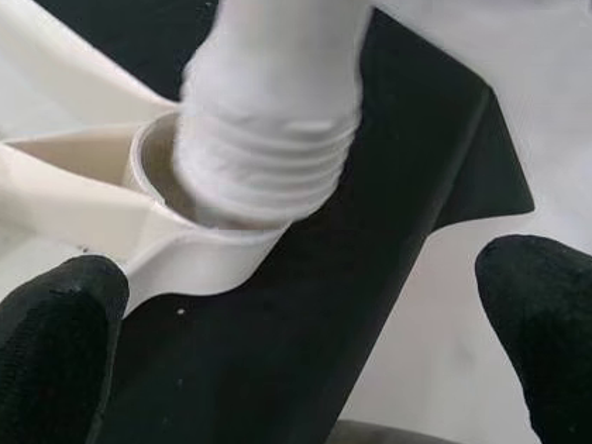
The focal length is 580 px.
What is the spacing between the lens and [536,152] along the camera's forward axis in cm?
47.1

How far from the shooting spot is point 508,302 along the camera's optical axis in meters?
0.093

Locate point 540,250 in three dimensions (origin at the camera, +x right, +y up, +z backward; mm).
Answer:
(38, -4, -93)

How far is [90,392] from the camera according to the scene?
8.3 cm

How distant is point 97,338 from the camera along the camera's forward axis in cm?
8.4

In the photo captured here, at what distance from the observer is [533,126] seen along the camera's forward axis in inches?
18.23

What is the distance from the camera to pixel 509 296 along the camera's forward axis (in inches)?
3.68

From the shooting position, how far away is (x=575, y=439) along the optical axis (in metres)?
0.076

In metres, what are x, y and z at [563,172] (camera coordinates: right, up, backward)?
(0.211, 0.039, -0.465)

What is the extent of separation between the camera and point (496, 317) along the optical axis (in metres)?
0.097

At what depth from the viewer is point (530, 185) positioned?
484 millimetres

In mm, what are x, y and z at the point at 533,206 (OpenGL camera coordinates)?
(191, 12, -474)
